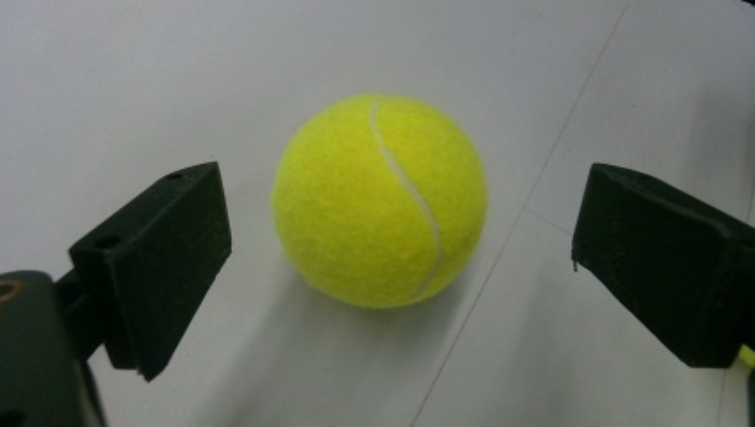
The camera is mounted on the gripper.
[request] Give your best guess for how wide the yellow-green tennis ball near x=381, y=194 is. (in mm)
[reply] Around 59 millimeters, I'd say.
